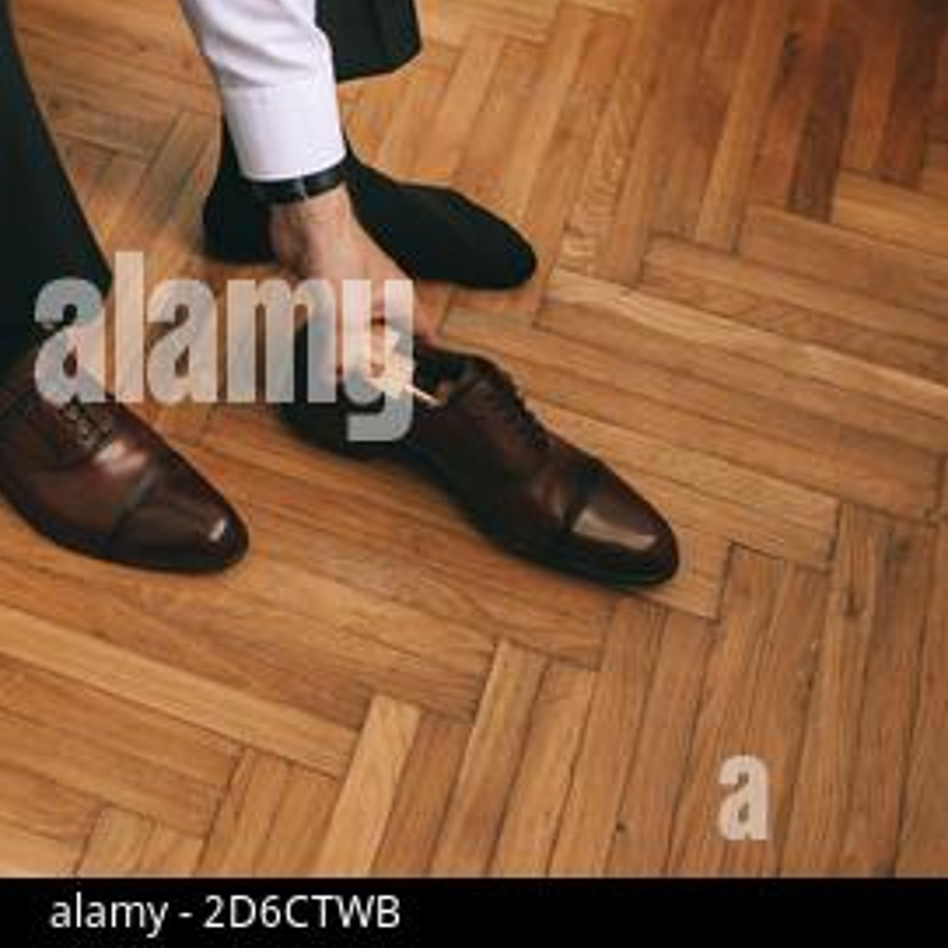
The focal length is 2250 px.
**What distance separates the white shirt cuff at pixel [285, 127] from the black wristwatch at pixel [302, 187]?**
~0.04 m

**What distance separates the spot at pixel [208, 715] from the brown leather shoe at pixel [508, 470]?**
~0.25 m

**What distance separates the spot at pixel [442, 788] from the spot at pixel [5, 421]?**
~0.37 m

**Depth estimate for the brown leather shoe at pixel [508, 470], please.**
~1.48 m

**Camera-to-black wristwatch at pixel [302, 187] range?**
~1.44 m

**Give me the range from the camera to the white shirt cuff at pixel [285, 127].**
~1.41 m

